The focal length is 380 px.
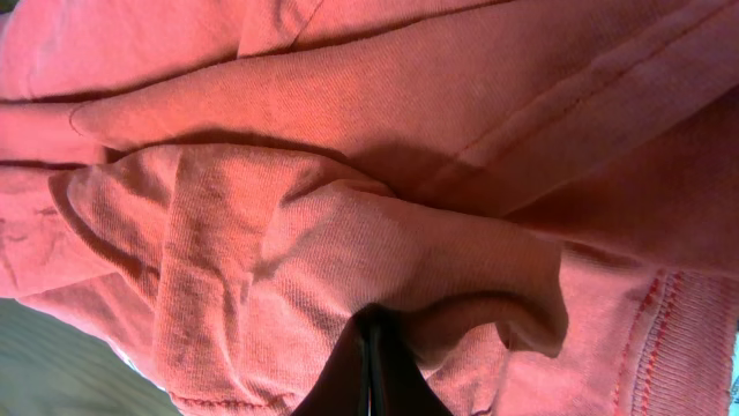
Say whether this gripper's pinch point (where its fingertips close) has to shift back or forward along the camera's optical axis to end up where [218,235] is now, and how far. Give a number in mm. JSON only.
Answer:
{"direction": "forward", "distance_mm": 22}

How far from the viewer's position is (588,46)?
0.079 m

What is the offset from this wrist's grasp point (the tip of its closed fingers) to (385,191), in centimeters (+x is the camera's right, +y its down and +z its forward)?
(0.5, -3.9, 0.5)

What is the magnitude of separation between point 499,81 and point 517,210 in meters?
0.033

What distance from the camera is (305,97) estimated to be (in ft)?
0.336

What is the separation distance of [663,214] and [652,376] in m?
0.050

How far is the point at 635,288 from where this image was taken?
0.340 ft

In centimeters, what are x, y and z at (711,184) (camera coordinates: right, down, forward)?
(7.7, -0.5, 8.3)

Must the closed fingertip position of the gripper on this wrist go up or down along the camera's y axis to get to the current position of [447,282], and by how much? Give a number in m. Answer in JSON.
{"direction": "up", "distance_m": 0.018}

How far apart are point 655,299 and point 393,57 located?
0.097 metres

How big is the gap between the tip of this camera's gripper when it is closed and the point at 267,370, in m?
0.032

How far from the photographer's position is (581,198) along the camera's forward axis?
0.303 feet

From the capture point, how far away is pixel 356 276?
8.4 cm

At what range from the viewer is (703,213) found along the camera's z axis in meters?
0.085

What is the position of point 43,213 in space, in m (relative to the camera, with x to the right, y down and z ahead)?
(-0.151, 0.003, 0.174)

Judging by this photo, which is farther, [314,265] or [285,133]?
[285,133]

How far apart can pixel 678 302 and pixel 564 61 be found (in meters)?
0.073

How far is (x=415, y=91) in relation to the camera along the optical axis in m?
0.093

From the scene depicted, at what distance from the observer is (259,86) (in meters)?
0.108

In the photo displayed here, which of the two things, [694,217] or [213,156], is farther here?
[213,156]

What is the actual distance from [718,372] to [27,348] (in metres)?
0.375

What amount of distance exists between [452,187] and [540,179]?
0.021m

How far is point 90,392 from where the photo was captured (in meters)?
0.243

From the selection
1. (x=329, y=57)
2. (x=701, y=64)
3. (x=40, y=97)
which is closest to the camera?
(x=701, y=64)

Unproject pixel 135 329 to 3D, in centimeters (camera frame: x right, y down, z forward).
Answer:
(-9.9, 5.3, 15.9)

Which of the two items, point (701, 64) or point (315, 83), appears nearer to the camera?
point (701, 64)

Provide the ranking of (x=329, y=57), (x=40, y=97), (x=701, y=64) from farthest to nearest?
(x=40, y=97), (x=329, y=57), (x=701, y=64)
